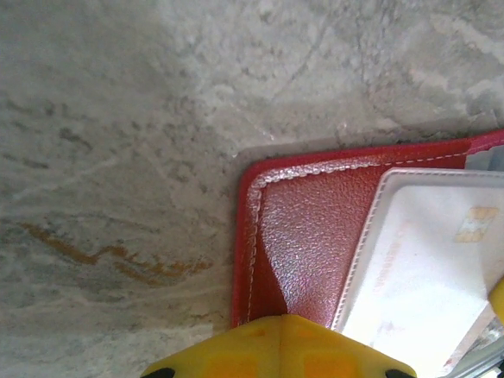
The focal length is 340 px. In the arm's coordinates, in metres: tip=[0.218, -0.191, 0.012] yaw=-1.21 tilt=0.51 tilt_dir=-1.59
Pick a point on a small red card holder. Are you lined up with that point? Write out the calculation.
Small red card holder: at (305, 204)
Going straight down, the gripper lands at: (271, 322)
Error right in the picture ≈ 0.007 m
Error up in the picture ≈ 0.041 m
Picture right, in the arm's axes = (cos(yaw), sin(yaw)) = (cos(-1.21), sin(-1.21)) = (0.353, -0.936)
Picture up, in the arm's axes = (-sin(yaw), cos(yaw)) = (0.936, 0.353)
Move = error right × picture right + error up × picture up = 0.007 × (0.353, -0.936) + 0.041 × (0.936, 0.353) = (0.041, 0.008) m
Target = tip + move = (0.218, -0.191) + (0.041, 0.008) = (0.259, -0.183) m
Distance to move = √(0.041² + 0.008²) = 0.042 m
Lined up (within 0.02 m)? 0.042 ≥ 0.02, so no
